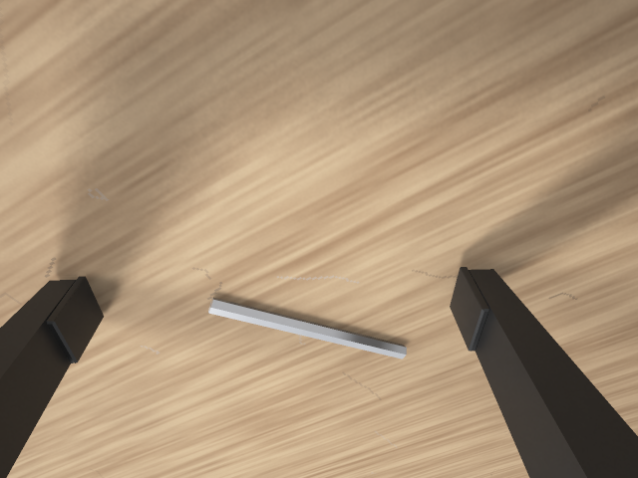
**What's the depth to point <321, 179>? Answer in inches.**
3.8 in

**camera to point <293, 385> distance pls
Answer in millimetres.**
144 mm

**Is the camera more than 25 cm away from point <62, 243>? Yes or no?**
no

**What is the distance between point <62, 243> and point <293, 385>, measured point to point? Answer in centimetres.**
8.9 cm

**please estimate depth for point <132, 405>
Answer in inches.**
5.7 in

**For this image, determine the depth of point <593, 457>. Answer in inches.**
2.6 in

